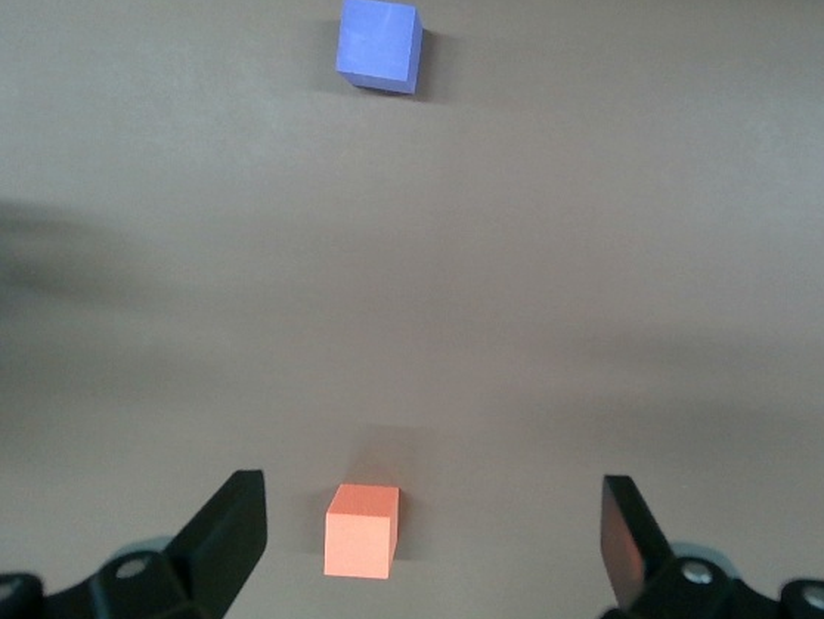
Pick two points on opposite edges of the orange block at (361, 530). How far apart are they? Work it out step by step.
Real span ≈ 6.8 cm
Opposite edges: (325, 528), (397, 533)
Span in the image = √((397 - 325)² + (533 - 528)²) = 72 px
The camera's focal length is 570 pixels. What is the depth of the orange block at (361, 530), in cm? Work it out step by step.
Distance = focal length · real span / span in the image = 570 · 6.8 / 72 = 53.8 cm
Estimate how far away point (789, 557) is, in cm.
59.1
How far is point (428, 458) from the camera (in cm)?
57.4
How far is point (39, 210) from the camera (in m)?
0.534
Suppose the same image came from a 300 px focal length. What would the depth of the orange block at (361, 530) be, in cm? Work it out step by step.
Distance = focal length · real span / span in the image = 300 · 6.8 / 72 = 28.3 cm
